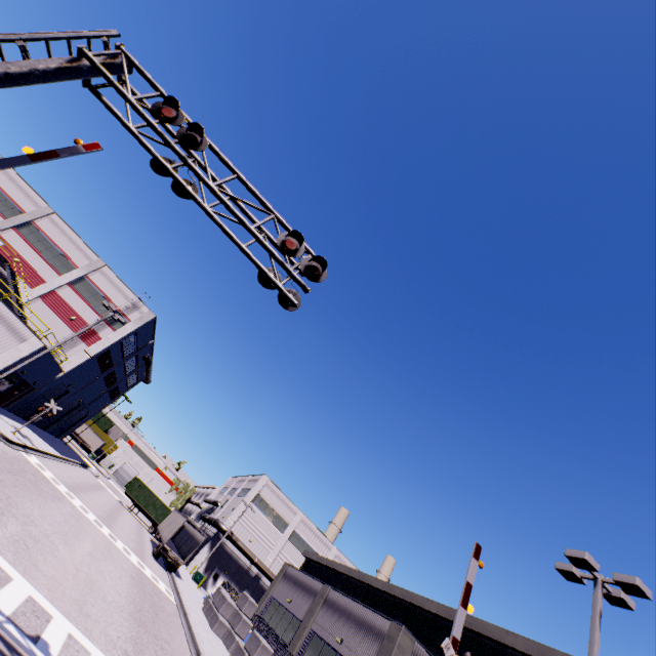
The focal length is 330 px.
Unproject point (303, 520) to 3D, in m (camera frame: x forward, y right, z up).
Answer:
(51.75, -3.80, -30.32)

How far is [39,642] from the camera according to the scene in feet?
23.9

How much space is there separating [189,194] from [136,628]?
1610 cm

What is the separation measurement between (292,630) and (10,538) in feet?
67.3

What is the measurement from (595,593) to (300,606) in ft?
68.2

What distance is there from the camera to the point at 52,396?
115 feet

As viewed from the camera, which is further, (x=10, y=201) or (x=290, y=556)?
(x=290, y=556)

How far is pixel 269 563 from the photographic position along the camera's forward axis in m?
47.2

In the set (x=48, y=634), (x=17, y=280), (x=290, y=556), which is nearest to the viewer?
(x=48, y=634)

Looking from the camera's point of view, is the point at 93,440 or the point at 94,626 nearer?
the point at 94,626

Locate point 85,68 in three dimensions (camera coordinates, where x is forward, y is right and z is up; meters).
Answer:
(7.86, -5.81, 6.23)

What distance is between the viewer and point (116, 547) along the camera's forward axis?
21328 millimetres

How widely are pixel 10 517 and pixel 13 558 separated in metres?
3.11

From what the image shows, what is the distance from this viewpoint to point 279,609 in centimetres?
2578

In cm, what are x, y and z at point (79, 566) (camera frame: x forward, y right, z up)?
(1314, -996, -955)

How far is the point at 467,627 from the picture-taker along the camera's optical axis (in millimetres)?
21828

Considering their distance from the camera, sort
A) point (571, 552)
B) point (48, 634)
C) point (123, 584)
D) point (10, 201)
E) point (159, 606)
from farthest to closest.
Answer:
1. point (10, 201)
2. point (159, 606)
3. point (123, 584)
4. point (571, 552)
5. point (48, 634)

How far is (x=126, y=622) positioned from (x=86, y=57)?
1811 cm

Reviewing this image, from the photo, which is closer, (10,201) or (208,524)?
(10,201)

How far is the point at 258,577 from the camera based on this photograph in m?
45.9

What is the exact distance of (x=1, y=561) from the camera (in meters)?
8.74

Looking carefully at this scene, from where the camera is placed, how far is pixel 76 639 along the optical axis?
861 centimetres

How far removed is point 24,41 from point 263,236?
6.37 meters
